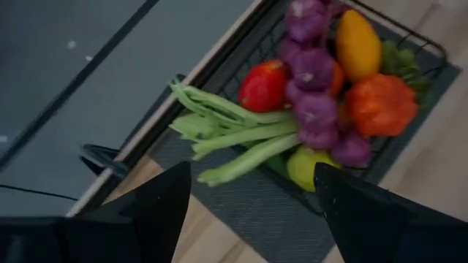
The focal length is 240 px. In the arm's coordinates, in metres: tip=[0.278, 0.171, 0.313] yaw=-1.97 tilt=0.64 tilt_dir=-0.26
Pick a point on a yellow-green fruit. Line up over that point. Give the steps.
Yellow-green fruit: pixel (303, 161)
Where the gripper would land: (261, 194)
Offset right in the image: about 0.060 m
Offset up in the image: about 0.043 m
Image right, in the arm's axes = (cos(yaw), sin(yaw)) = (cos(-1.97), sin(-1.97)) = (-0.389, -0.921)
Image up, in the arm's axes = (-sin(yaw), cos(yaw)) = (0.921, -0.389)
Move = offset right * image right + offset up * image up = 0.060 * (-0.389, -0.921) + 0.043 * (0.921, -0.389) = (0.016, -0.072) m
New position = tip + move = (0.278, 0.171) + (0.016, -0.072) = (0.294, 0.099) m
Length of the move = sqrt(0.016^2 + (-0.072)^2) = 0.074 m
Lined up before moving (within 0.02 m)? 0.074 >= 0.02, so no
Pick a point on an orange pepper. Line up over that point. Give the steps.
Orange pepper: pixel (381, 103)
Where the gripper would land: (261, 194)
Offset right in the image: about 0.137 m
Offset up in the image: about 0.094 m
Image right, in the arm's axes = (cos(yaw), sin(yaw)) = (cos(-1.97), sin(-1.97)) = (-0.389, -0.921)
Image up, in the arm's axes = (-sin(yaw), cos(yaw)) = (0.921, -0.389)
Move = offset right * image right + offset up * image up = 0.137 * (-0.389, -0.921) + 0.094 * (0.921, -0.389) = (0.033, -0.163) m
New position = tip + move = (0.278, 0.171) + (0.033, -0.163) = (0.311, 0.008) m
Length of the move = sqrt(0.033^2 + (-0.163)^2) = 0.166 m
Lined up before moving (within 0.02 m)? 0.166 >= 0.02, so no
